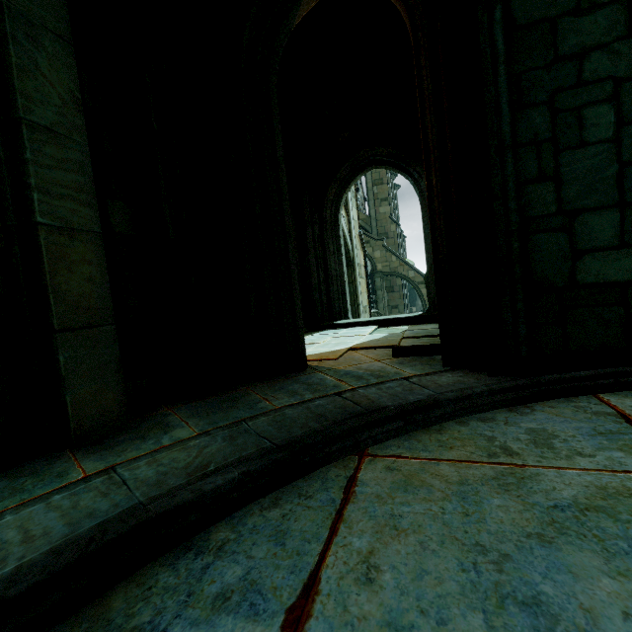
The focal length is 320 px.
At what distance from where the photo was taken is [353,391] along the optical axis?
3.06 meters

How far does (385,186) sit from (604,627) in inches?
1335

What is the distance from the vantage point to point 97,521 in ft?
4.93

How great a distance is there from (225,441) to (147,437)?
0.72 m

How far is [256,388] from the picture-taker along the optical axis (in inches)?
141

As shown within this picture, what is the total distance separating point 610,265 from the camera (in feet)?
8.64

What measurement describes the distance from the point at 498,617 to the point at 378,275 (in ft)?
91.7

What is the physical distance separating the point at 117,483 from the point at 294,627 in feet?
4.56

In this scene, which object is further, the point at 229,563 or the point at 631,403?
the point at 631,403

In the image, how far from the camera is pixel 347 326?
873cm

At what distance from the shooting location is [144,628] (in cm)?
103

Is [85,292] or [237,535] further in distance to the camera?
[85,292]

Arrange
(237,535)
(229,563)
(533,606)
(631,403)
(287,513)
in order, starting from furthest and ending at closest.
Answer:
(631,403), (287,513), (237,535), (229,563), (533,606)

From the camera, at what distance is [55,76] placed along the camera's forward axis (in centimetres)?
253

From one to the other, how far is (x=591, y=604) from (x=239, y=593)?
111 cm

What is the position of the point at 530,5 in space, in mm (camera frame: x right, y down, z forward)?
(1795, -2595, 2641)

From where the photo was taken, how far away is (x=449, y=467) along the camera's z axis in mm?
1729

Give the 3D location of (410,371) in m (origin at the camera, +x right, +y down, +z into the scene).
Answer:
(1.06, 0.62, 3.54)

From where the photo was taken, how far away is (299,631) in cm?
96

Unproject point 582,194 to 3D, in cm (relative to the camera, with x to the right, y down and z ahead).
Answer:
(223, -102, 265)

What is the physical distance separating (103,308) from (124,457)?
129 centimetres

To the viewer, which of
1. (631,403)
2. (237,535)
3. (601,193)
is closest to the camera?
(237,535)

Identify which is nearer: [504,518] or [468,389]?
[504,518]
